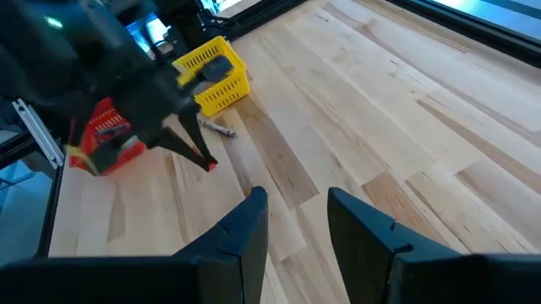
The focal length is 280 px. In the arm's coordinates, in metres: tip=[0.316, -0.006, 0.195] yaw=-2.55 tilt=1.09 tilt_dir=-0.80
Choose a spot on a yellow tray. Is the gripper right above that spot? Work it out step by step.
Yellow tray: at (226, 92)
Spot straight below the gripper: (359, 303)
Offset right in the picture ≈ -0.158 m
Offset up in the picture ≈ 0.323 m
Picture right, in the arm's axes = (cos(yaw), sin(yaw)) = (cos(-2.55), sin(-2.55)) = (-0.830, -0.558)
Picture up, in the arm's axes = (-sin(yaw), cos(yaw)) = (0.558, -0.830)
Move = offset right · picture right + offset up · picture up = -0.158 · (-0.830, -0.558) + 0.323 · (0.558, -0.830) = (0.311, -0.180) m
Target = tip + move = (0.316, -0.006) + (0.311, -0.180) = (0.627, -0.186) m
Distance to move = √(0.311² + (-0.180)²) = 0.359 m
Lined up (within 0.02 m)? 0.359 ≥ 0.02, so no
